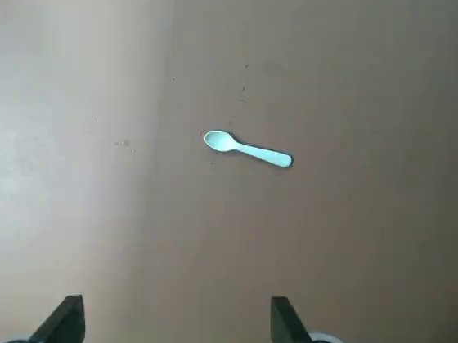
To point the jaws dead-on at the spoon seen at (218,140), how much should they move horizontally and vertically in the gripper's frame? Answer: 44 millimeters right, then 92 millimeters up
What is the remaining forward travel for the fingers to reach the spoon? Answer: 404 millimeters
